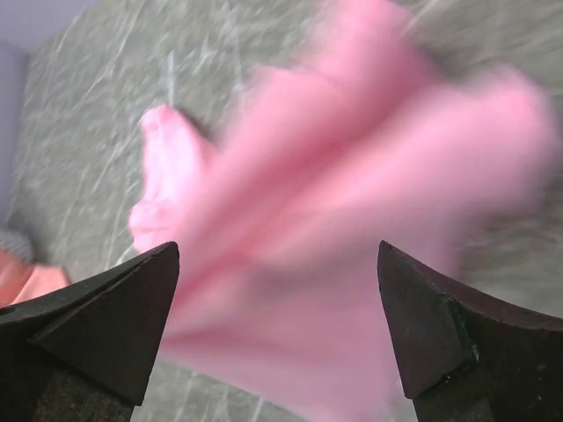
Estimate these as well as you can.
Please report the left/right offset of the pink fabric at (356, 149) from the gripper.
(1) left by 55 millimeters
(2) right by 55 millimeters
(2) right by 55 millimeters
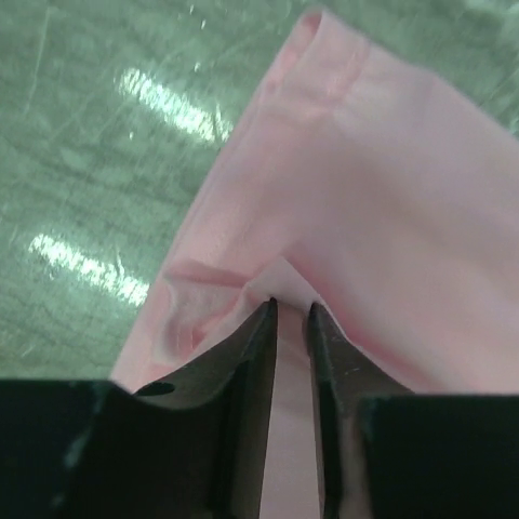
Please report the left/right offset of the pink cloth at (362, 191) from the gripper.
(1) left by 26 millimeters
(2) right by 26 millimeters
(2) right by 26 millimeters
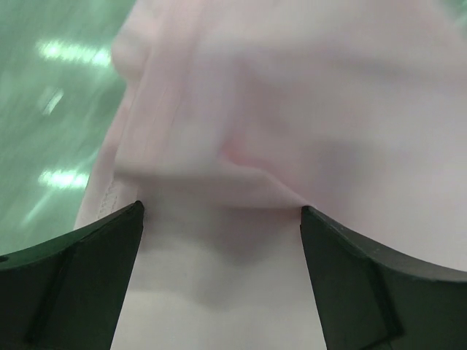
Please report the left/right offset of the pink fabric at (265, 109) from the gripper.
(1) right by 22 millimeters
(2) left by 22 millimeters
(1) right by 22 millimeters
